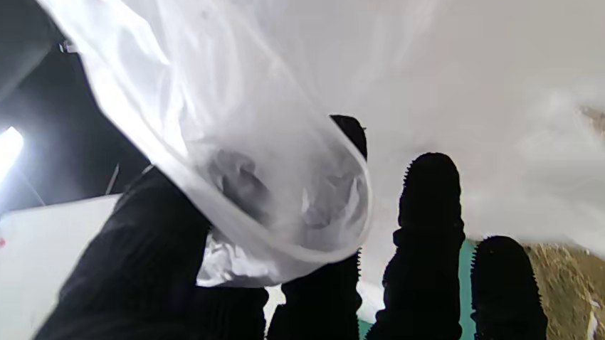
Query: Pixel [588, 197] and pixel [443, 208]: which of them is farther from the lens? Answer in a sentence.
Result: Pixel [588, 197] is further.
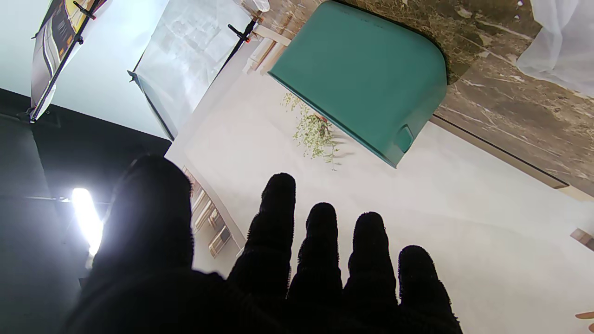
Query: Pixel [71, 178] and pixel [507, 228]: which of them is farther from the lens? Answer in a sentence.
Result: Pixel [71, 178] is further.
